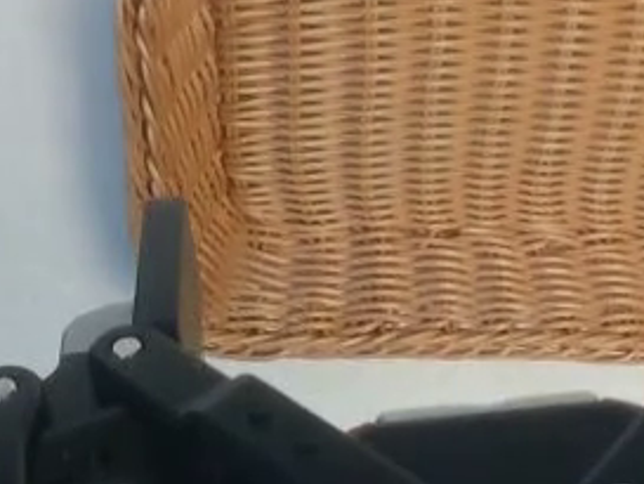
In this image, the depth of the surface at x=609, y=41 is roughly 570 millimetres.
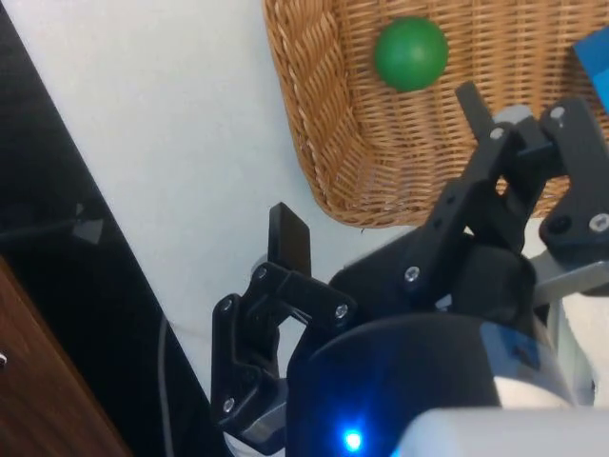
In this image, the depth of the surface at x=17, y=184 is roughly 985 millimetres.
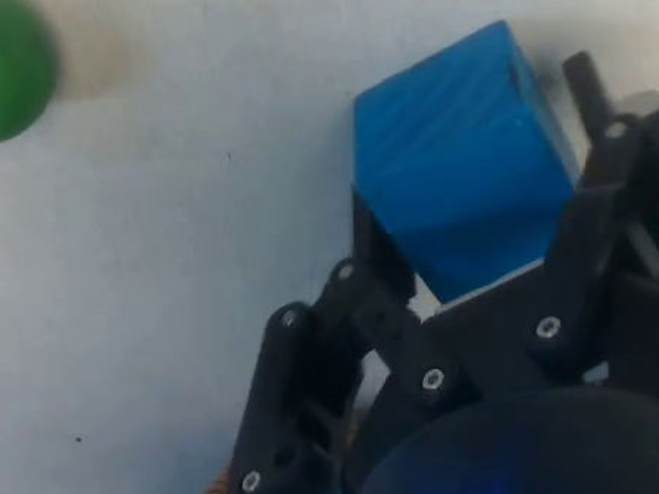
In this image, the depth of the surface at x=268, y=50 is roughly 258 millimetres.
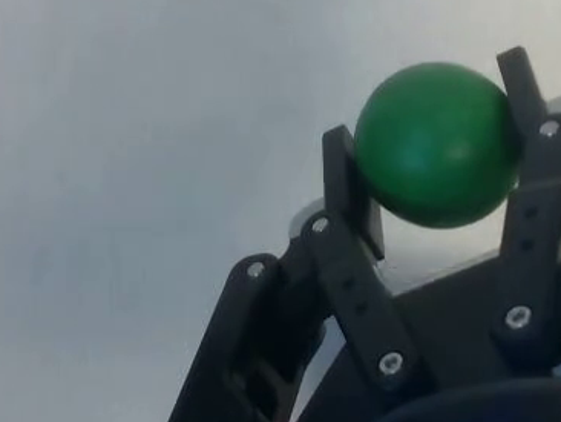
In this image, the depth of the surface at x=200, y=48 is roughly 364 millimetres.
